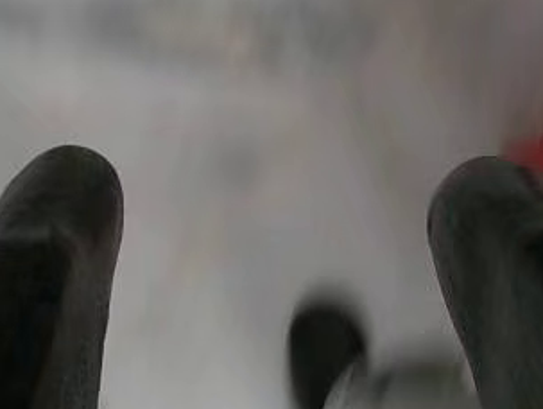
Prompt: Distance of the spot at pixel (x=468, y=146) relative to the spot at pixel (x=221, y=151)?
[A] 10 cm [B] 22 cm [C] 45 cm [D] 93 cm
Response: B

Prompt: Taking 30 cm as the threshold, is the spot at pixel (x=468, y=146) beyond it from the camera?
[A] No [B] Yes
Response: B

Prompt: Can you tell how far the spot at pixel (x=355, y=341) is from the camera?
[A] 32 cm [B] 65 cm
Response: B

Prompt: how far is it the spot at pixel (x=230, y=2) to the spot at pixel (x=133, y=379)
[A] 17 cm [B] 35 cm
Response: B

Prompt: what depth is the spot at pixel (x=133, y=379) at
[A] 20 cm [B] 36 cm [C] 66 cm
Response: C

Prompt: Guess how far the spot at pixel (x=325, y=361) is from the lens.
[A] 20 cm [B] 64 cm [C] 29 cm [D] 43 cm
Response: B

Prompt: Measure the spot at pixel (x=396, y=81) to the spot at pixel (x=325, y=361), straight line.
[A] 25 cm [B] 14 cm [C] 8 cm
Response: A

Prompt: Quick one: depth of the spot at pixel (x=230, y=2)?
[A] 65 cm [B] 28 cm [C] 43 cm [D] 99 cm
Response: A

